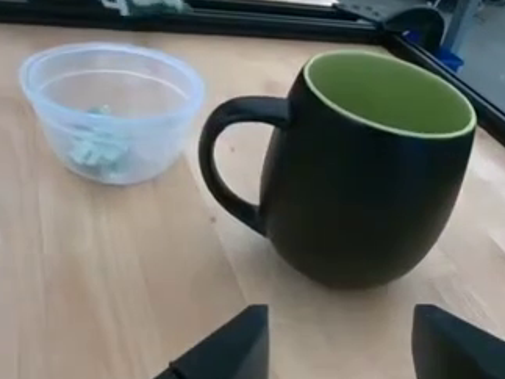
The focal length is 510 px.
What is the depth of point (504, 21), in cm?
431.5
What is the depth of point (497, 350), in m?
0.081
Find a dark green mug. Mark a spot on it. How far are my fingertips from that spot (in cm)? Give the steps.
Where the fingertips would meet: at (339, 324), depth ≈ 10.9 cm
Dark green mug: at (374, 165), depth ≈ 21.4 cm
Forward = object depth - fingertip depth = 21.4 - 10.9 = 10.5 cm
Right of the fingertips ≈ 2.5 cm
Down from the fingertips ≈ -4.9 cm
Straight-line distance = √(forward² + right² + down²) = √(10.5² + 2.5² + (-4.9)²) = 11.9 cm
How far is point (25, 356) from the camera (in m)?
0.211
